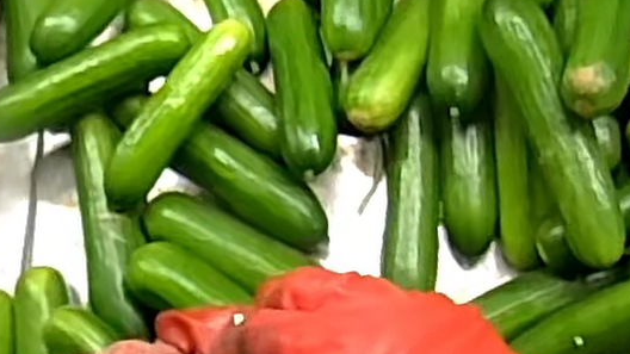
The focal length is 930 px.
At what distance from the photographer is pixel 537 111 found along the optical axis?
419 millimetres

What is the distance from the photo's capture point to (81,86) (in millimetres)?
475

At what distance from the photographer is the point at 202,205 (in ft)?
1.588

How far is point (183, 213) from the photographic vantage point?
18.90 inches

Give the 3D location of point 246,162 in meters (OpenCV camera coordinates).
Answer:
(-0.035, -0.008, 0.480)

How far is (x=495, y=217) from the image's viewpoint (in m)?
0.468

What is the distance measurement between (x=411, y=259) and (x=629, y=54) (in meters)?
0.144

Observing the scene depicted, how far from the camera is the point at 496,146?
1.532 feet

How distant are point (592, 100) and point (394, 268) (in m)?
0.131

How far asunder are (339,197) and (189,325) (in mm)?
195

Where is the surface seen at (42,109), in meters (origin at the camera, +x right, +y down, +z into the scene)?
(-0.137, -0.035, 0.477)

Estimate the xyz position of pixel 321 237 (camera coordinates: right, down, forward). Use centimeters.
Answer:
(0.4, 3.1, 47.5)

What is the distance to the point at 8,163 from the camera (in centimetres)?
52.8

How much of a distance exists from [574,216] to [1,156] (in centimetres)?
31.6

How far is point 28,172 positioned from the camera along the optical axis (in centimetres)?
52.5

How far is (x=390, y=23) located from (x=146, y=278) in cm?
18.2

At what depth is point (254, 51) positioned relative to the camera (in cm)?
50.6

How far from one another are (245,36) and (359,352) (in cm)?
22.9
